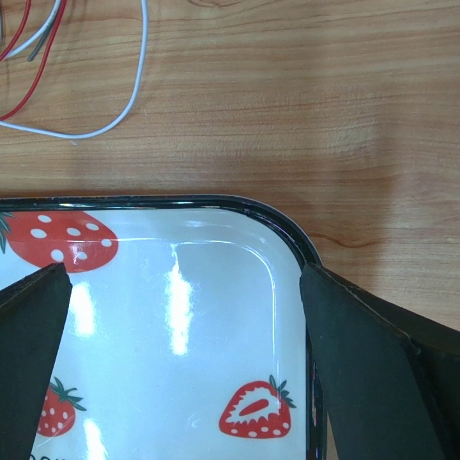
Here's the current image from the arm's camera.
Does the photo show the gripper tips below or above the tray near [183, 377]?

above

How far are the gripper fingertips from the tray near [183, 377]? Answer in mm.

85

